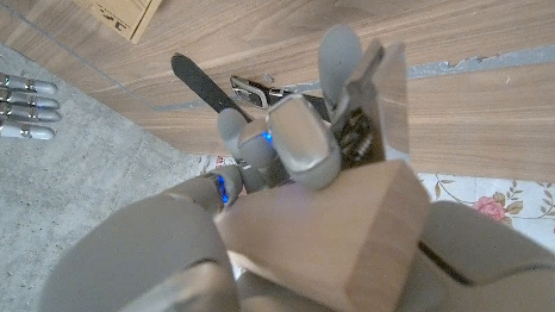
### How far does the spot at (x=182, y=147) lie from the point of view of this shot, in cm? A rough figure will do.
The camera is 95 centimeters from the spot at (x=182, y=147).

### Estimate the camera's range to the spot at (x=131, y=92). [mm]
Close to 658 millimeters.

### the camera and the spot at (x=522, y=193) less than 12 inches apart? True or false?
false

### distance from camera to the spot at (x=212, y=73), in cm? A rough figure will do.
Somewhere near 45 centimeters.

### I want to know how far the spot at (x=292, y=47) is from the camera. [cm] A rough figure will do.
34 centimeters, roughly.

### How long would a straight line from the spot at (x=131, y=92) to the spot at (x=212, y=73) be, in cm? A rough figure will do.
~32 centimeters

